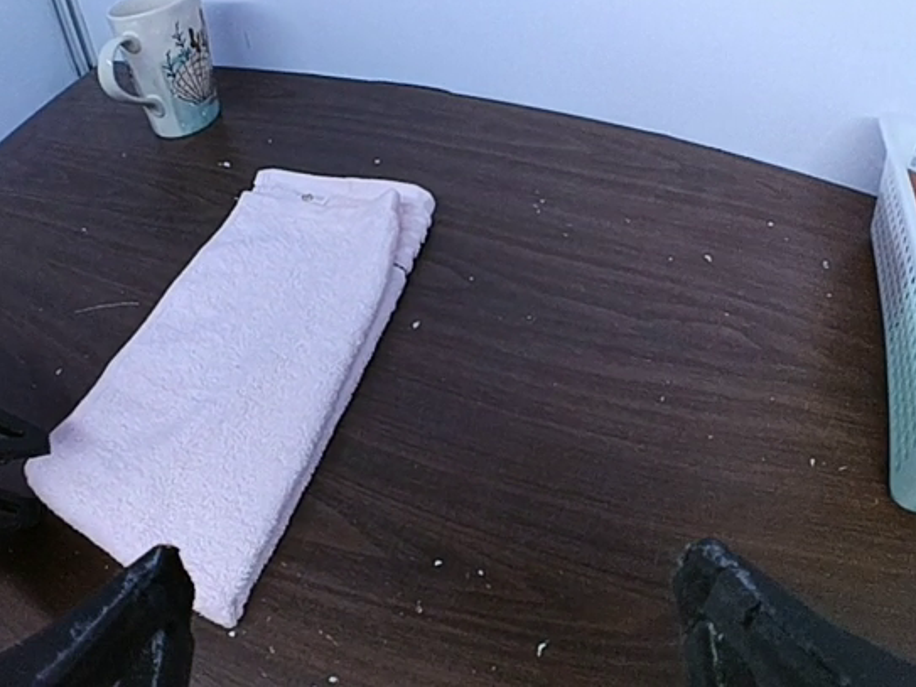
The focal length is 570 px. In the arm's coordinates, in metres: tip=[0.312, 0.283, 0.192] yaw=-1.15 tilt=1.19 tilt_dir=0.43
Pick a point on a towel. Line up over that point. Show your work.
Towel: at (191, 449)
Spot straight below the gripper: (448, 671)
Gap right in the image ≈ -0.136 m
Gap up in the image ≈ 0.109 m
Image right, in the arm's axes = (cos(yaw), sin(yaw)) = (cos(-1.15), sin(-1.15)) = (0.408, -0.913)
Image up, in the arm's axes = (-sin(yaw), cos(yaw)) = (0.913, 0.408)
Move = gap right × image right + gap up × image up = -0.136 × (0.408, -0.913) + 0.109 × (0.913, 0.408) = (0.044, 0.169) m
Goal = tip + move = (0.312, 0.283) + (0.044, 0.169) = (0.356, 0.452) m
Distance to move = √(0.044² + 0.169²) = 0.175 m
Lined up to begin with (within 0.02 m)? 0.175 ≥ 0.02, so no
